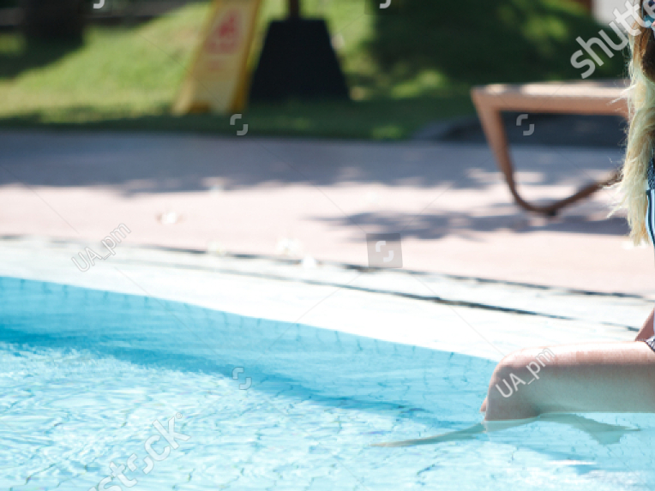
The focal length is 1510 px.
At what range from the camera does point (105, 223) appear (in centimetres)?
800

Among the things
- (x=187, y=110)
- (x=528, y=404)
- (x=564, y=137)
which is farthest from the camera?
(x=187, y=110)

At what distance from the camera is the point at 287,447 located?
448 cm

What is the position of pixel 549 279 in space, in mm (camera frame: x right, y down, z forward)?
(909, 140, 6158)

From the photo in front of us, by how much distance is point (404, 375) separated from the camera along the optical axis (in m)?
4.84

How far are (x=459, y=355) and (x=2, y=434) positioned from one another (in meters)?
1.44

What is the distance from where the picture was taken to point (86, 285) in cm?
589

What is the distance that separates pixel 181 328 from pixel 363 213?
2.77 meters

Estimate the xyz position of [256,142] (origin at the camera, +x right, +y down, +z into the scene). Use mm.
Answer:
(-538, -783, 11599)

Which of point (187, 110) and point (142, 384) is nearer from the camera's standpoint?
point (142, 384)

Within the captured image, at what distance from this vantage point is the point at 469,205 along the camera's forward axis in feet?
27.8

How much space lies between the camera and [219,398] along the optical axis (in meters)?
5.04

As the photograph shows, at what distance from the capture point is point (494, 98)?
7.68 metres

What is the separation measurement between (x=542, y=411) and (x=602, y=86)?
412 cm

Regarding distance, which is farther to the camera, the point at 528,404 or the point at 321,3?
the point at 321,3

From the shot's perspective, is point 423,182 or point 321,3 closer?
point 423,182

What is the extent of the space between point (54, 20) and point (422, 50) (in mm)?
6385

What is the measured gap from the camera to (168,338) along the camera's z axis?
5.56m

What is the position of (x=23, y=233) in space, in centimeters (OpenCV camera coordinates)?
(-153, -6, 772)

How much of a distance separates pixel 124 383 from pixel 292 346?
2.04ft

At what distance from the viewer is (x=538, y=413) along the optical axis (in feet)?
13.1

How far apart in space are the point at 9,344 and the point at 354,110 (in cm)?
789

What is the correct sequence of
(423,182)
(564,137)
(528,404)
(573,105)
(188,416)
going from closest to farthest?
(528,404) < (188,416) < (573,105) < (423,182) < (564,137)
